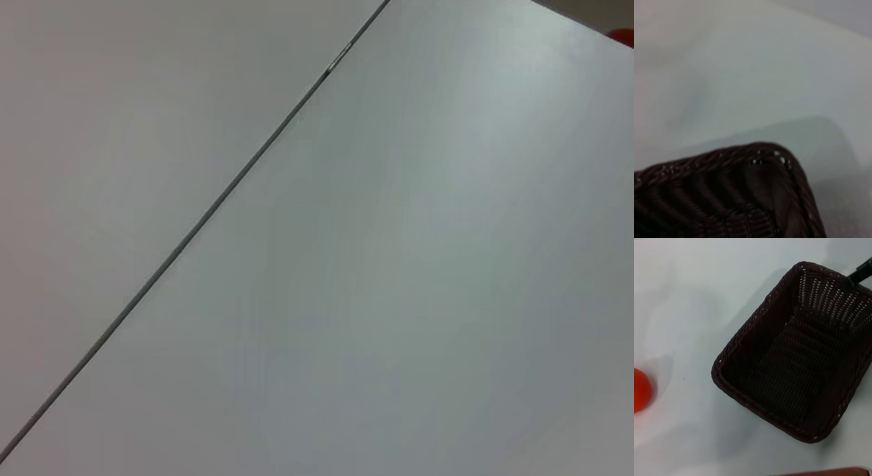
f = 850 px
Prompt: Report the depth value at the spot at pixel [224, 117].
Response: About 70.4 cm from the camera.

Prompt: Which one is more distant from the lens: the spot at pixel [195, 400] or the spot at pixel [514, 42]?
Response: the spot at pixel [514, 42]

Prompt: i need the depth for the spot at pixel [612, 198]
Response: It's roughly 71.9 cm from the lens.

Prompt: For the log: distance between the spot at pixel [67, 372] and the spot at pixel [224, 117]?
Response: Estimated: 25.5 cm.

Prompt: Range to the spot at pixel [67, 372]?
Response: It's 55.5 cm away.

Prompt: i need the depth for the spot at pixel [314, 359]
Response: I'd say 58.9 cm.

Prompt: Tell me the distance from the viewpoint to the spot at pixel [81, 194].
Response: About 63.8 cm from the camera.

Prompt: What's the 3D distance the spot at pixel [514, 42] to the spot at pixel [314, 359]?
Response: Roughly 39.6 cm in a straight line.

